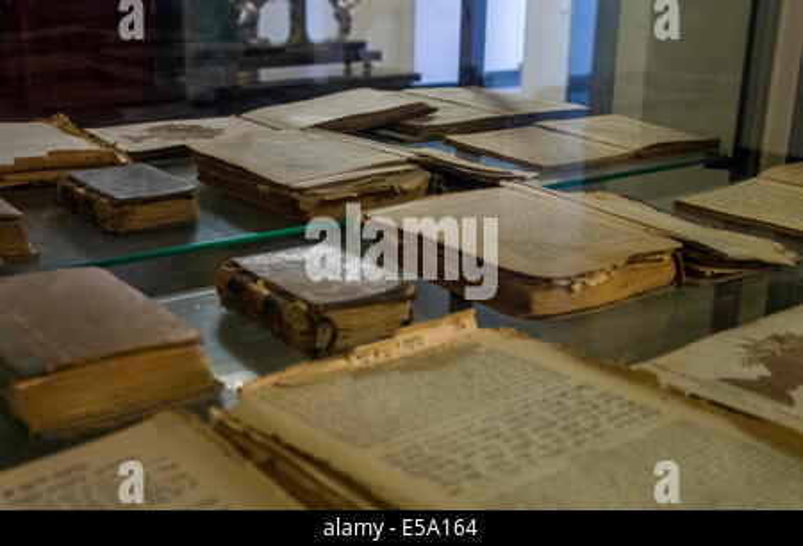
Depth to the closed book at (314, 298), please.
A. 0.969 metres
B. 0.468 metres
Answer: A.
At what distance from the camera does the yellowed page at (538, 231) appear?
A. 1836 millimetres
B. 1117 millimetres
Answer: B.
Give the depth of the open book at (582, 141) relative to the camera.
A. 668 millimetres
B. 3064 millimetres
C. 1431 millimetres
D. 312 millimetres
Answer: C.
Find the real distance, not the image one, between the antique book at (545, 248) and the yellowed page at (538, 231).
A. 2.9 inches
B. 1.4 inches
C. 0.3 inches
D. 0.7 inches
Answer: B.
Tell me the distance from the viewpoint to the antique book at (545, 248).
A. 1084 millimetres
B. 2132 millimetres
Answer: A.
